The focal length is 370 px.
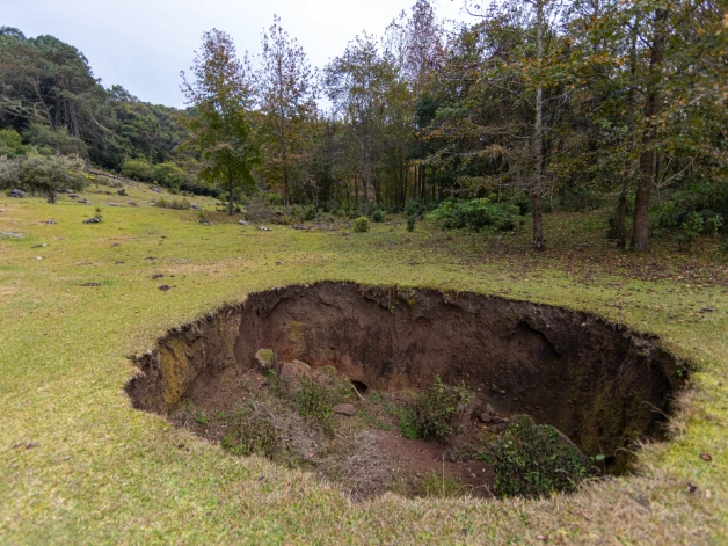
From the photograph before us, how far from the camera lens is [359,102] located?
1036 inches

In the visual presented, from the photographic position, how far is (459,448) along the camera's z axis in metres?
6.14

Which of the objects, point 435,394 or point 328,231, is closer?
point 435,394

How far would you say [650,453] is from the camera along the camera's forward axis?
2866 mm

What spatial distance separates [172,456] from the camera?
3154 mm

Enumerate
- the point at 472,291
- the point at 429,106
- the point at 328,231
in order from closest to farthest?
1. the point at 472,291
2. the point at 328,231
3. the point at 429,106

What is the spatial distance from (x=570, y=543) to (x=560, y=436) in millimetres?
3530

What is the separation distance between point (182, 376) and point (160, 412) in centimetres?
99

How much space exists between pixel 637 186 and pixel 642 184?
0.38ft

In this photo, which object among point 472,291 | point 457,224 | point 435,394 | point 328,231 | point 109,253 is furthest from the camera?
point 328,231

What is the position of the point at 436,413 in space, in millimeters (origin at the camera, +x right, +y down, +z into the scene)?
(1222, 2356, 6164)

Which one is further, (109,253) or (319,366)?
(109,253)

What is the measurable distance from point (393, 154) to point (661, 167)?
21039 mm

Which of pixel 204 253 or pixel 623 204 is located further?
pixel 204 253

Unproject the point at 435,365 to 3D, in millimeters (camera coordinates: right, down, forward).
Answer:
(1570, 2034, 8049)

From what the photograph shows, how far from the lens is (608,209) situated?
50.9ft

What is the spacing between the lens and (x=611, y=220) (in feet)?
38.0

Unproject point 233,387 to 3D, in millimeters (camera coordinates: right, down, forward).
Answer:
(-2354, 2077, 6716)

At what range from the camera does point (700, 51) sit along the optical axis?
5.14 metres

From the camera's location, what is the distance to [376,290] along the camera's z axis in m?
8.32

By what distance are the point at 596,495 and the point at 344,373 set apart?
6.49 metres

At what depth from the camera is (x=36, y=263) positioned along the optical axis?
10034mm

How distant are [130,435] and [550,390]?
6543mm
